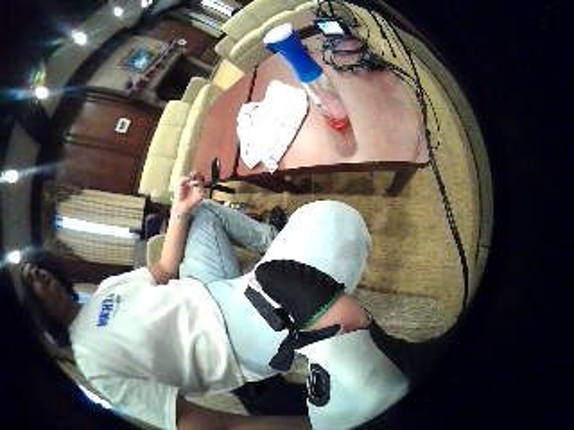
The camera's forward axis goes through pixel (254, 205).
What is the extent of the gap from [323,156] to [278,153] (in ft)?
0.45

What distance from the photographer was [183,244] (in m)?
0.48

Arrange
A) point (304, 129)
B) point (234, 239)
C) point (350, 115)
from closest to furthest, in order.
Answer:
1. point (350, 115)
2. point (304, 129)
3. point (234, 239)

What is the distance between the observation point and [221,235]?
0.52m

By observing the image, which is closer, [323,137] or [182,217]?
[323,137]

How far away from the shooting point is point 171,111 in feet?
5.08

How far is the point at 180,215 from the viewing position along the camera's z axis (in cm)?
46.6

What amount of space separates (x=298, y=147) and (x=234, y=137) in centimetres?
38.1

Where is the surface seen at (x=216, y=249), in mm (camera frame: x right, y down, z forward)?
(-135, 155, 467)

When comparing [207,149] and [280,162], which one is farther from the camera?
[207,149]

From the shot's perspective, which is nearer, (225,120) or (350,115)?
(350,115)

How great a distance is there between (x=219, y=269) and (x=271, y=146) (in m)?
0.43

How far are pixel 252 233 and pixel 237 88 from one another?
91.0 cm

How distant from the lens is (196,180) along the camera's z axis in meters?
0.47

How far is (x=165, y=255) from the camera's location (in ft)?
1.46

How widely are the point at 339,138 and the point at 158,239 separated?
132.4cm

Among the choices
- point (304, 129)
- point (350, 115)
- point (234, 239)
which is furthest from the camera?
point (234, 239)

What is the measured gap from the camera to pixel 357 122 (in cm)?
25.0

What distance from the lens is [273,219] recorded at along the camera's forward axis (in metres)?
0.82

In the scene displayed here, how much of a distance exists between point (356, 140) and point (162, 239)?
4.435 feet

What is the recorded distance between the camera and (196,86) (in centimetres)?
149.2

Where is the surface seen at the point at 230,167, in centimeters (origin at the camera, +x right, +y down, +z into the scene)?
(-10.6, -17.2, 60.3)

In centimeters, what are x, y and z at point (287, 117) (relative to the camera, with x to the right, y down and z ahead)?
(10.3, -27.5, 37.8)
